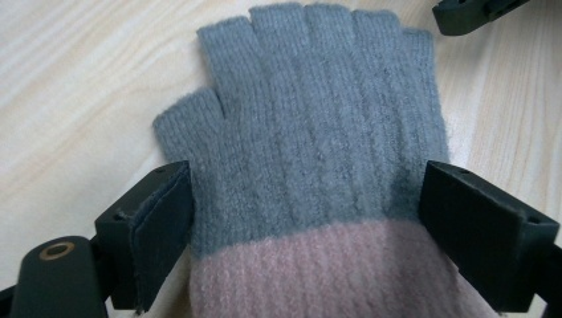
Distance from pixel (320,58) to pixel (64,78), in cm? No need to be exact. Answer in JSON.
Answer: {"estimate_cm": 11}
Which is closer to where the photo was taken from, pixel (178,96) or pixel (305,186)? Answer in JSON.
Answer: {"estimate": "pixel (305,186)"}
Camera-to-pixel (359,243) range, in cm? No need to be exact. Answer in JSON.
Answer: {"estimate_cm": 9}
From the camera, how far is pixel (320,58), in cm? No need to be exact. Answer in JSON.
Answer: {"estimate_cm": 11}
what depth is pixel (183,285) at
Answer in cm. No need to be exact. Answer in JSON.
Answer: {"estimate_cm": 9}
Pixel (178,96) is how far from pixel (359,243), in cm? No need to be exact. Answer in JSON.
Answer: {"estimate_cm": 10}
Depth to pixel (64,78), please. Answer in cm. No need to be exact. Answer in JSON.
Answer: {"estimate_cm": 12}
